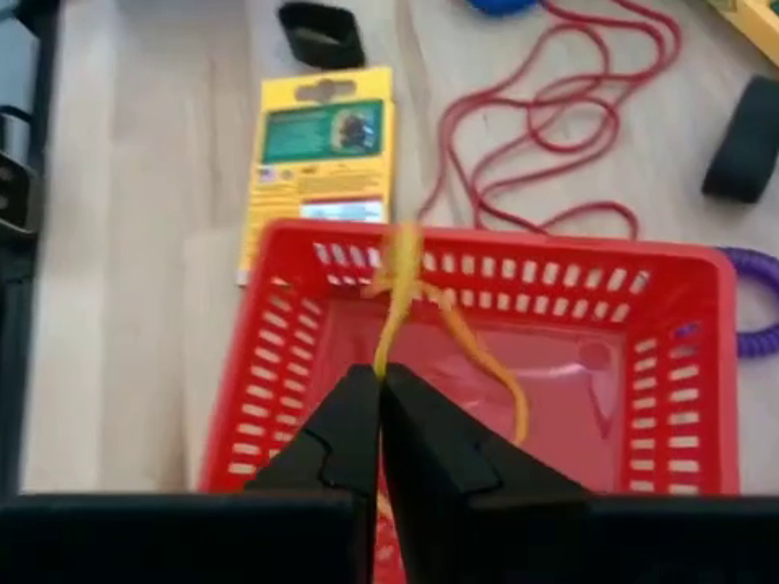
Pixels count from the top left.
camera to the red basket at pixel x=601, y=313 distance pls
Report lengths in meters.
Estimated at 0.200 meters.
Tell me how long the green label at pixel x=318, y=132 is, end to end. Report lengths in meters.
It's 0.061 meters long.
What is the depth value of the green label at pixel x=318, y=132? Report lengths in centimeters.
I'd estimate 26.1 centimeters.
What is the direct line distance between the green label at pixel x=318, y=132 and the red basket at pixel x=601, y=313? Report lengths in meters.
Roughly 0.154 meters in a straight line.
